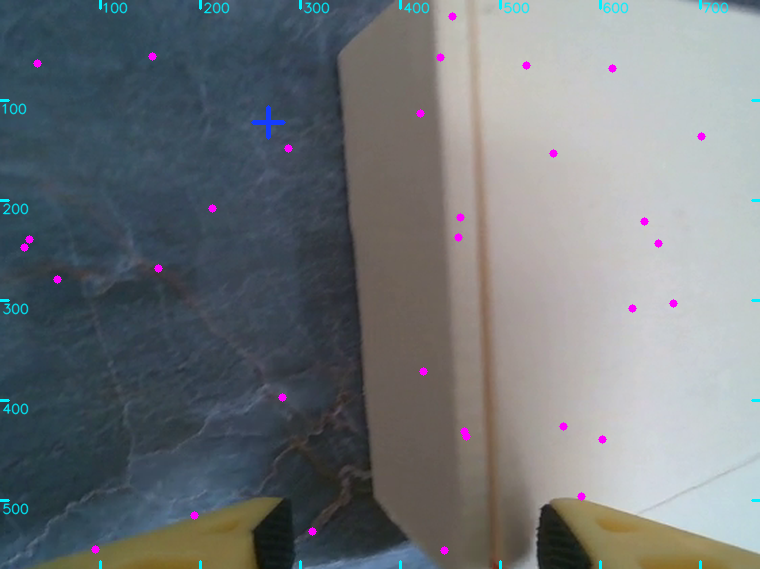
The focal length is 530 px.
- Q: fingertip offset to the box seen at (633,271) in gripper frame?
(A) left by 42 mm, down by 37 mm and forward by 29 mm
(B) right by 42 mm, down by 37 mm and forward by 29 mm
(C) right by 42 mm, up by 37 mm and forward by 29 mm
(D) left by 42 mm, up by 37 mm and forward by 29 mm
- (C) right by 42 mm, up by 37 mm and forward by 29 mm
